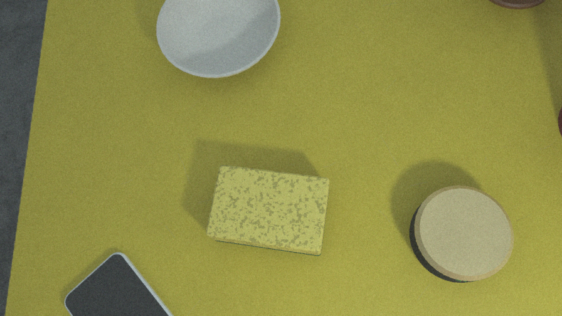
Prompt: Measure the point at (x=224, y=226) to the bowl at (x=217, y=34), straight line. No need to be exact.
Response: Roughly 23 centimeters.

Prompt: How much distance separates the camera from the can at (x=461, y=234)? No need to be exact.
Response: Around 39 centimeters.

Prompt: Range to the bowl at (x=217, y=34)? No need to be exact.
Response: It's about 52 centimeters away.

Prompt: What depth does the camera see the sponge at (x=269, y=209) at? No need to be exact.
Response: Somewhere near 41 centimeters.

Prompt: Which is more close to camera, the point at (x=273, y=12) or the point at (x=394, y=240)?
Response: Should be the point at (x=394, y=240).

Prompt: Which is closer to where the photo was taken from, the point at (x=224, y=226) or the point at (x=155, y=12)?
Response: the point at (x=224, y=226)

